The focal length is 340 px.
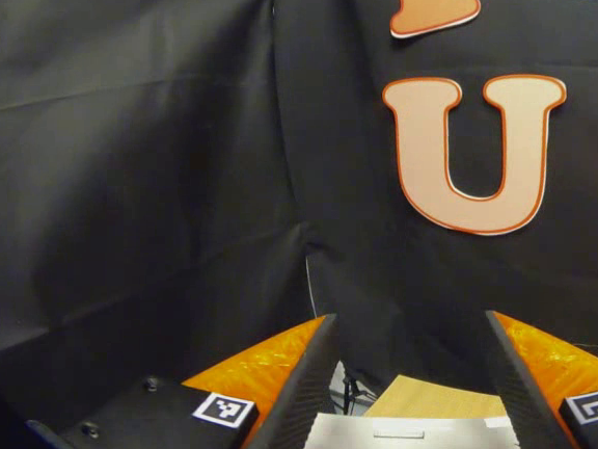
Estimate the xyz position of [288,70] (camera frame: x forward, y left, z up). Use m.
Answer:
(0.720, 0.048, 0.409)

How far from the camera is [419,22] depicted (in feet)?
1.531

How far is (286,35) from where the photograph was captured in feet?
2.281

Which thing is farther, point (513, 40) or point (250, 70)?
point (250, 70)

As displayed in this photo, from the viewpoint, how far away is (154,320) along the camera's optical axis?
0.593m

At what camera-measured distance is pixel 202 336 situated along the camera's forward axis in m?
0.682

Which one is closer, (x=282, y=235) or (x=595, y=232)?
(x=595, y=232)

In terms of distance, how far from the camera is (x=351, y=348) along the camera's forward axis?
0.953 metres

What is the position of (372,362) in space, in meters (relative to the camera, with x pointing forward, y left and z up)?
(0.940, -0.193, -0.490)

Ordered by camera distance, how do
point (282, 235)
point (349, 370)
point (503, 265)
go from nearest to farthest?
point (503, 265)
point (282, 235)
point (349, 370)

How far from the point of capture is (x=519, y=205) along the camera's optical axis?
44.3 centimetres

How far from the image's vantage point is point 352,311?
886mm

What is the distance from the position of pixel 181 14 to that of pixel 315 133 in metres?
0.447

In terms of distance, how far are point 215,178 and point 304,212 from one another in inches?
10.25

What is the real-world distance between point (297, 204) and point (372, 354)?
0.551 metres

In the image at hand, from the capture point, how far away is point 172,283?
62.4 cm

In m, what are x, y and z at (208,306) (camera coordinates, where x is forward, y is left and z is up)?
(0.690, 0.206, -0.199)

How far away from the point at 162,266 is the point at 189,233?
0.095 m

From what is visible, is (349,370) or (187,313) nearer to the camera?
(187,313)

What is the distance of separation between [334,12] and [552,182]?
615mm

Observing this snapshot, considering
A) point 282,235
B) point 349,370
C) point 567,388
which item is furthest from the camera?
point 349,370

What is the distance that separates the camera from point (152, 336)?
588 millimetres

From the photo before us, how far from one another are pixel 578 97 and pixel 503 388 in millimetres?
475
